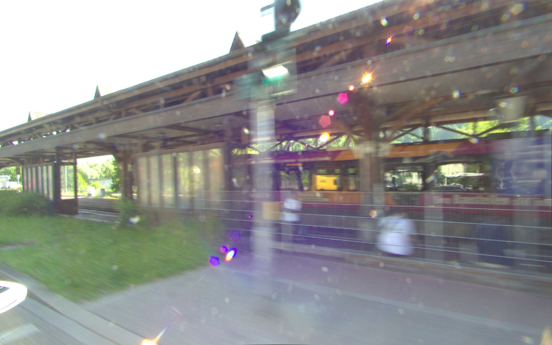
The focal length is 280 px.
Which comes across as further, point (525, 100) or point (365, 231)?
point (365, 231)

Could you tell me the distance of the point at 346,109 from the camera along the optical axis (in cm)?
641

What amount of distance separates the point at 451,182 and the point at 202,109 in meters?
10.8

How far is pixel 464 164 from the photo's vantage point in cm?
1175

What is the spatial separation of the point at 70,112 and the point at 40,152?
10.2 feet

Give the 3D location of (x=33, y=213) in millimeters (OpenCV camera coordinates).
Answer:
(-9151, 1291, 10646)

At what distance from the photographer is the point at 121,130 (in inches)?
331

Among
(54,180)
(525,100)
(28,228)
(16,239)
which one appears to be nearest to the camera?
(525,100)

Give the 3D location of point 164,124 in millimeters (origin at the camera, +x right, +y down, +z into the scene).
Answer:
(-2904, -1338, 7295)

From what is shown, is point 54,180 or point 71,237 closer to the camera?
point 71,237

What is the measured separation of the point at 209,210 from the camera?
6893 mm

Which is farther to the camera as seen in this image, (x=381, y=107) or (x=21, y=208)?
(x=21, y=208)

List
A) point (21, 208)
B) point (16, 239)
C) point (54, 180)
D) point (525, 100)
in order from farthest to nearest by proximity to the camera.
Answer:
1. point (54, 180)
2. point (21, 208)
3. point (16, 239)
4. point (525, 100)

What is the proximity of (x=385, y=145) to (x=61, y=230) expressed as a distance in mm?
8203

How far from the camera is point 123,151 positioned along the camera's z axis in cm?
1153

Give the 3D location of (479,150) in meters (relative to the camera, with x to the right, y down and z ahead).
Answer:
(8.27, -1.08, 11.50)

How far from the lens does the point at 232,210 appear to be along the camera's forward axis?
6.78 m

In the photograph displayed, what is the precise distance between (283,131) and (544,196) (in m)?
6.64

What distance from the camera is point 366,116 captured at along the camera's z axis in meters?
5.73

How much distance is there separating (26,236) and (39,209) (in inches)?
218

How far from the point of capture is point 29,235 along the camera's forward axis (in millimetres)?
6615

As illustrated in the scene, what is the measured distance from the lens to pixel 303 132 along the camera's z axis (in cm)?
893

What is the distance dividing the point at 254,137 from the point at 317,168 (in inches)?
248
